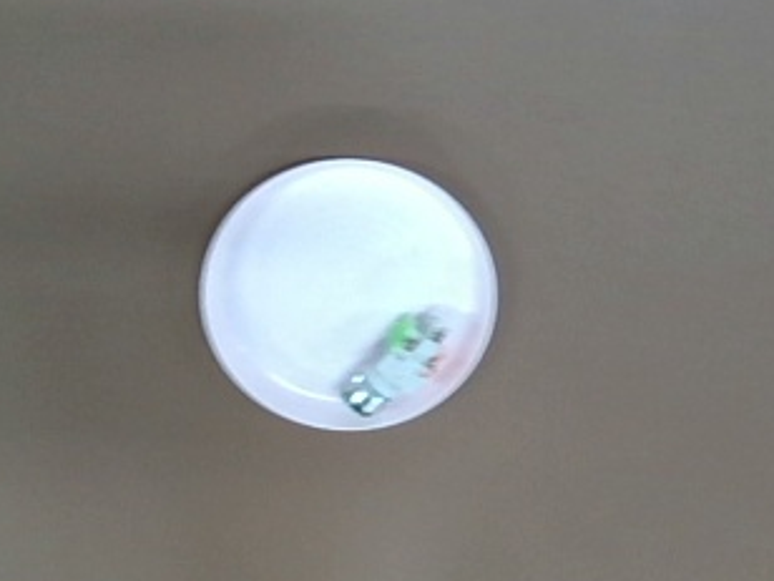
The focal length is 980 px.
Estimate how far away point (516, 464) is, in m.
0.688
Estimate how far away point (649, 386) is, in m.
0.671
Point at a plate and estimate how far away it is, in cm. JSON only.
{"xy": [332, 250], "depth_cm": 61.9}
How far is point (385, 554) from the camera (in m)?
0.710
